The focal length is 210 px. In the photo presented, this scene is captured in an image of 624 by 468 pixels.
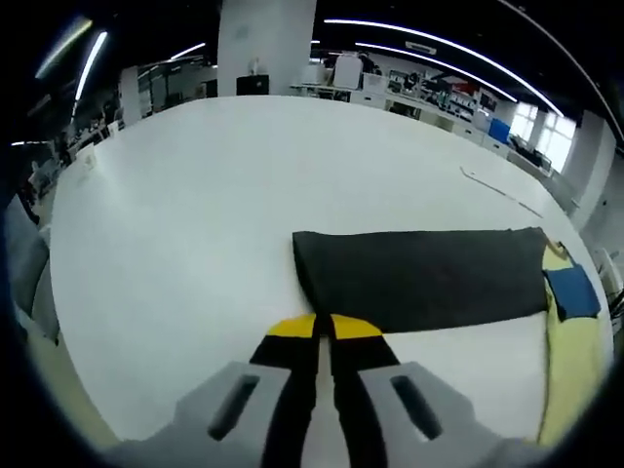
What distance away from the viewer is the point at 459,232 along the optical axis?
202mm

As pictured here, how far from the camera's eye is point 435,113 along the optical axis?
1761 mm

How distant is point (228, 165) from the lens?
0.282 metres

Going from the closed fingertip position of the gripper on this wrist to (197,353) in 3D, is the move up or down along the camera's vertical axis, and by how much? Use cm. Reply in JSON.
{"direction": "down", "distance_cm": 3.1}

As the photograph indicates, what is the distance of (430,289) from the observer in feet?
0.470

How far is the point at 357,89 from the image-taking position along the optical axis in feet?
6.193

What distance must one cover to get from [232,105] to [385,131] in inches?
26.32

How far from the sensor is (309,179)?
10.32 inches

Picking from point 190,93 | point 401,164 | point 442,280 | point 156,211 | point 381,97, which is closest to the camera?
point 442,280

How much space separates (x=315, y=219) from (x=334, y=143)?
23.6 cm

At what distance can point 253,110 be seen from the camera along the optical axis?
608mm

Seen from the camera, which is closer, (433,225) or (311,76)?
(433,225)

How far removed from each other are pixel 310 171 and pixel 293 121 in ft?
0.994

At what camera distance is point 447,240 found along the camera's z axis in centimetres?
18.8

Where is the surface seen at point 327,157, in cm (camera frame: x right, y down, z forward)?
(0.9, -11.6, 32.0)

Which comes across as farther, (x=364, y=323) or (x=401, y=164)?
(x=401, y=164)

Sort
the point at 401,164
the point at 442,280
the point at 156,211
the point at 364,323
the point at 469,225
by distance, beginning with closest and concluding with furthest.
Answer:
1. the point at 364,323
2. the point at 442,280
3. the point at 156,211
4. the point at 469,225
5. the point at 401,164

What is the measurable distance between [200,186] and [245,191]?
0.070m

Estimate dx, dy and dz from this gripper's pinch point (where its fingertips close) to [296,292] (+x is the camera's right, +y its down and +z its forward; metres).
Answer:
(-0.015, -0.005, 0.020)

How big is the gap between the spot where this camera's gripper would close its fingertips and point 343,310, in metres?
0.019

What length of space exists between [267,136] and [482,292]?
1.421ft

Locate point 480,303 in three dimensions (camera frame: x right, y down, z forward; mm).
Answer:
(142, 67, 134)

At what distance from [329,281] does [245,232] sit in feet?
0.301

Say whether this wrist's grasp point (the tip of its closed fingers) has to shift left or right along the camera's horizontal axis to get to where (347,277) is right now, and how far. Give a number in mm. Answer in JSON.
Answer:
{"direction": "right", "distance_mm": 22}

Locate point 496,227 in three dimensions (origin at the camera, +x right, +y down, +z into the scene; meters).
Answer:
(0.269, -0.002, 0.231)

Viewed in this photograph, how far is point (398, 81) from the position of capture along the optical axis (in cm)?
458.6
